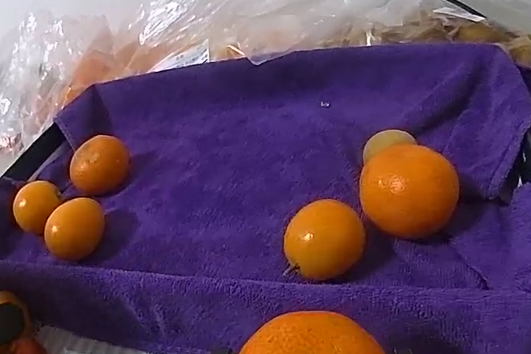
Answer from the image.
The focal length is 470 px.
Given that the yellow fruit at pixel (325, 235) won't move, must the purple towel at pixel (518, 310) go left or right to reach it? left
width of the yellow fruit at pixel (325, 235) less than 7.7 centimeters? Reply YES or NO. YES
